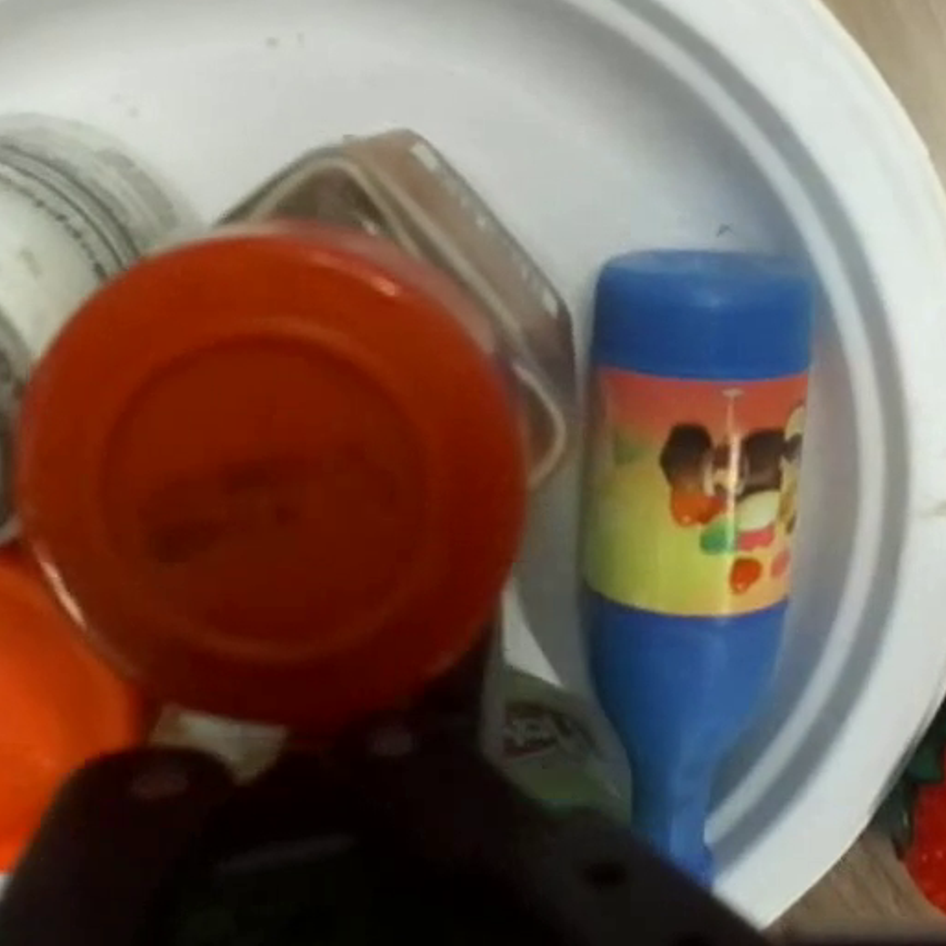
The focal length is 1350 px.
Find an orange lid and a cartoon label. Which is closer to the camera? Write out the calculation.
Orange lid: at (271, 441), depth ≈ 11.6 cm
Cartoon label: at (690, 436), depth ≈ 19.4 cm
Depths: 11.6 < 19.4
Answer: orange lid
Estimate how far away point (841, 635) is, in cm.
23.0
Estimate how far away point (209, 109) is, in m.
0.206
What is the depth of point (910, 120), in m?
0.217
